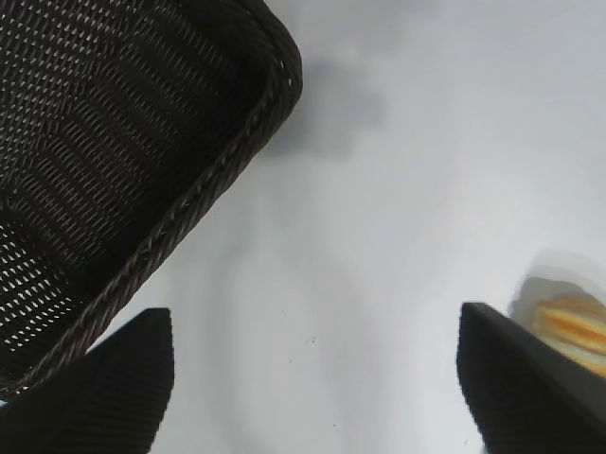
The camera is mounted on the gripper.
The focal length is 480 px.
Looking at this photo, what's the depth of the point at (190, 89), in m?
0.314
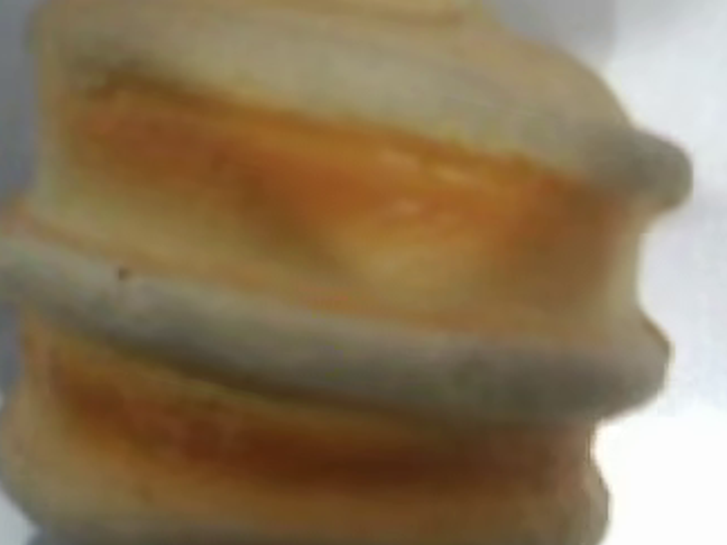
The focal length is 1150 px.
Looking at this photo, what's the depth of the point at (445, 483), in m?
0.086
